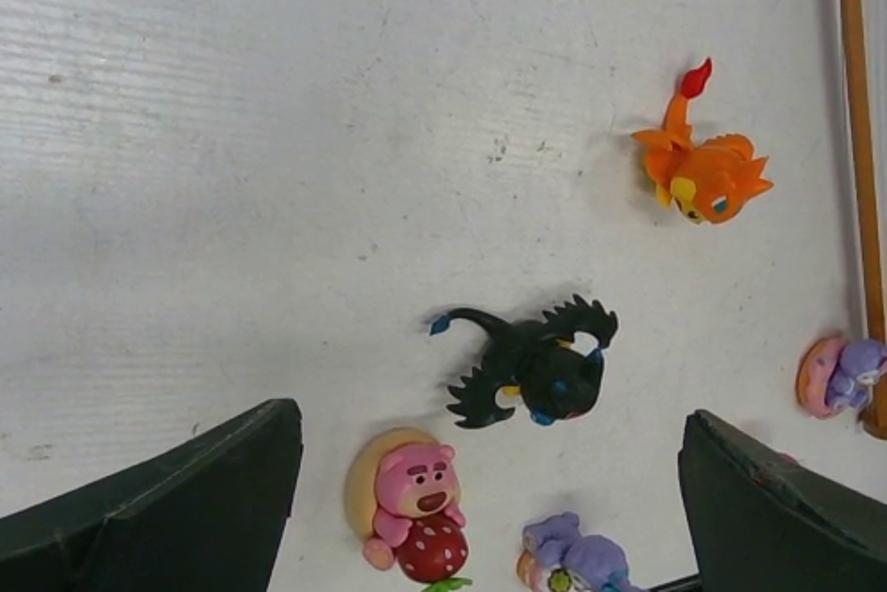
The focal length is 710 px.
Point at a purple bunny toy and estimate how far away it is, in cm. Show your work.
Position in the image: (592, 560)
Edges: (591, 589), (620, 546)
Span in pixels = √((620 − 591)² + (589 − 546)²) = 52 px
Physical span ≈ 2.7 cm
Depth = focal length × physical span ÷ span in pixels = 710 × 2.7 ÷ 52 = 36.9 cm
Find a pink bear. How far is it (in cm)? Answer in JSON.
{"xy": [417, 483], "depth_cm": 30.6}
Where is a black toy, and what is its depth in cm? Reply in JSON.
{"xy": [528, 360], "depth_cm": 32.7}
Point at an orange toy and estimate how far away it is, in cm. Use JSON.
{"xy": [712, 179], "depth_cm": 34.1}
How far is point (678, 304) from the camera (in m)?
0.424
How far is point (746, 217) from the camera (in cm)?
44.1
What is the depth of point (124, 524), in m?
0.084
